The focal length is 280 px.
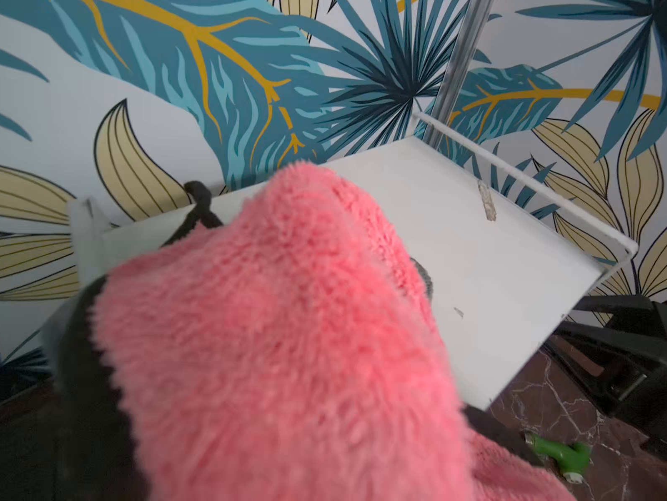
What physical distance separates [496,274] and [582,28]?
53.2 centimetres

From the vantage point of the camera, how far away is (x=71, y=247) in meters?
0.35

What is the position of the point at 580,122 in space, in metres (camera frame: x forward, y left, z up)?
(0.503, -0.441, 0.213)

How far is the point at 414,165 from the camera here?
270mm

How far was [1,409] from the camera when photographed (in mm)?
394

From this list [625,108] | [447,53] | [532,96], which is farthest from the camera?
[447,53]

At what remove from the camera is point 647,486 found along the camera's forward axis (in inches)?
17.08

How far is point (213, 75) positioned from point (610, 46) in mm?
600

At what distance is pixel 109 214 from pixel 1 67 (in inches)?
6.33

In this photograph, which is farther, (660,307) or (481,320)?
(660,307)

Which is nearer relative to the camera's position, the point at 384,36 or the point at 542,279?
the point at 542,279

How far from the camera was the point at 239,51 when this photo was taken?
0.35m

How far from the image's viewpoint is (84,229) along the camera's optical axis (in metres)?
0.14

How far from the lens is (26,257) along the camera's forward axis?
328 mm

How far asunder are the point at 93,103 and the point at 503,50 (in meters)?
0.68

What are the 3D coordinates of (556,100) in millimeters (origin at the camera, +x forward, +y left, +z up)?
(519, -410, 259)

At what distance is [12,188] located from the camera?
28.5 centimetres

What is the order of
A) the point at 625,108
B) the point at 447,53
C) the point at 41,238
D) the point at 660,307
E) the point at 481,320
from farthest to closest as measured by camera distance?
1. the point at 447,53
2. the point at 625,108
3. the point at 41,238
4. the point at 660,307
5. the point at 481,320

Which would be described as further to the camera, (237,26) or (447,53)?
(447,53)

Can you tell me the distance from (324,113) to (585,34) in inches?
17.34

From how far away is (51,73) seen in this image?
0.26 m

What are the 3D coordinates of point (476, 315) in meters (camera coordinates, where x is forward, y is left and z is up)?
(0.170, -0.086, -0.037)

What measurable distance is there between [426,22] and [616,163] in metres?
0.41
